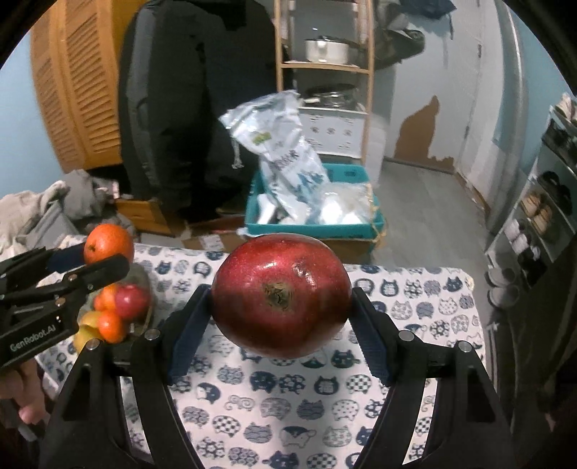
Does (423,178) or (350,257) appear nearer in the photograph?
(350,257)

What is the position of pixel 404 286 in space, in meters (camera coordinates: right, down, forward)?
(0.238, 0.101, 0.365)

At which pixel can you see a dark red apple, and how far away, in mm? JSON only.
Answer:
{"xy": [281, 299], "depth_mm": 85}

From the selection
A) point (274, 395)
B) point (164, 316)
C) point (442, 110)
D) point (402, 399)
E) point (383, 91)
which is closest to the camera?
point (402, 399)

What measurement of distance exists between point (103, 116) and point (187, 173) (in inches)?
19.15

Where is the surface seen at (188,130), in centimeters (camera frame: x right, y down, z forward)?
(-24.1, -27.7, 51.7)

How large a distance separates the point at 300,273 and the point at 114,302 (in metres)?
0.396

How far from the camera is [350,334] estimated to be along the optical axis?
33.6 centimetres

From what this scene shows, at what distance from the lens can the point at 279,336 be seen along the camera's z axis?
8.6cm

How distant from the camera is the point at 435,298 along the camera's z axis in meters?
0.341

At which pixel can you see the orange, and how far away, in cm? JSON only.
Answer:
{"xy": [108, 244], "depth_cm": 12.7}

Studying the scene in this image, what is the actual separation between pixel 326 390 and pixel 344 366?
5.0cm

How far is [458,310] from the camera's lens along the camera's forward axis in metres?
0.304

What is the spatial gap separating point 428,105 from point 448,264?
108.3 centimetres

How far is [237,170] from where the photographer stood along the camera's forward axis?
0.638 metres

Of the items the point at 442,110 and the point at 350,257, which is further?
the point at 442,110

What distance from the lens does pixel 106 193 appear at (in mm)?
809

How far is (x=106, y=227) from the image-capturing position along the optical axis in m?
0.134

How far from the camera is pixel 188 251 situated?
0.446 m
